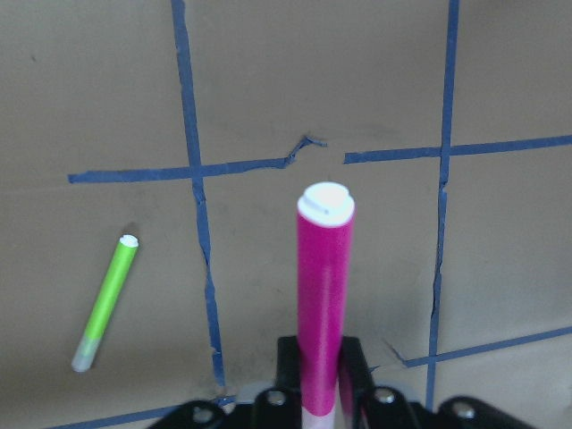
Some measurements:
Seen from the camera, which is farther off, the spot at pixel 1,102 or the spot at pixel 36,376?
[A] the spot at pixel 36,376
[B] the spot at pixel 1,102
=> A
Seen from the camera, which is farther off, the spot at pixel 168,46 or the spot at pixel 127,332?
[A] the spot at pixel 127,332
[B] the spot at pixel 168,46
=> A
What's the camera depth reading for the spot at pixel 206,157?
[A] 25.0 cm
[B] 71.9 cm
[C] 50.6 cm
[D] 35.6 cm
=> D
what depth is the spot at pixel 130,345 at
[A] 38.6 cm
[B] 76.0 cm
=> A
